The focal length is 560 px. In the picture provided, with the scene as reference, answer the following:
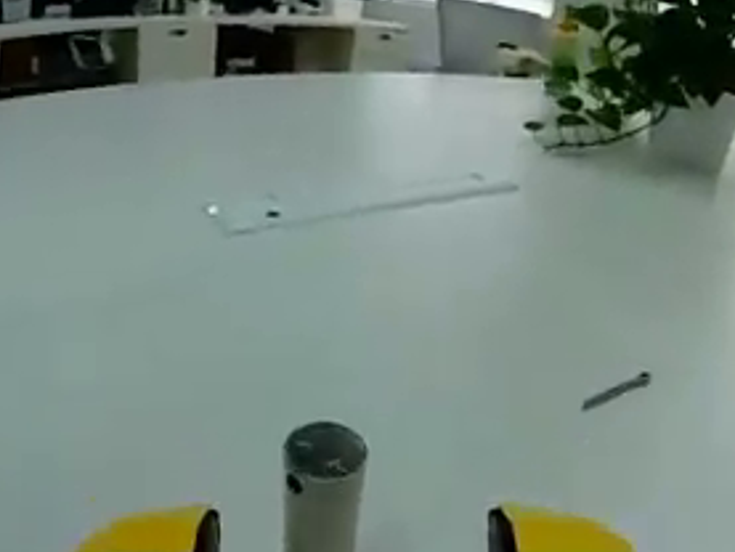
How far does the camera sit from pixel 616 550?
83mm

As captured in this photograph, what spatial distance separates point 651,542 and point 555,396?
8.9 centimetres

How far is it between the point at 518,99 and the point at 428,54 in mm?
2812

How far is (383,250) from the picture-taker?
0.366 metres

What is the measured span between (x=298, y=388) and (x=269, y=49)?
3.964 meters

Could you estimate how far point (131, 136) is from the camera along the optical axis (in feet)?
1.801

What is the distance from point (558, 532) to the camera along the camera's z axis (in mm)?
92

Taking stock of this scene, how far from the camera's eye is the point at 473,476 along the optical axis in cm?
20.3

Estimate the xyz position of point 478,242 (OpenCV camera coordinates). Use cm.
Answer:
(8.0, -2.4, 39.6)

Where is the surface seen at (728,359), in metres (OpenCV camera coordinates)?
(0.221, 0.051, 0.289)

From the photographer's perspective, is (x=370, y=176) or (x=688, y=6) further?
(x=688, y=6)

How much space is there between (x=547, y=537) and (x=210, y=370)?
18.2 cm

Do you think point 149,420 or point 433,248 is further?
point 433,248

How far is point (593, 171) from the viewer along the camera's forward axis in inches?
24.45

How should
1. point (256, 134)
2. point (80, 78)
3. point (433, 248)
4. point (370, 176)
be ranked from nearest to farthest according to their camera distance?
point (433, 248) < point (370, 176) < point (256, 134) < point (80, 78)

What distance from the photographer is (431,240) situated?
391mm

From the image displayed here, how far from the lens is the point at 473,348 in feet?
0.913
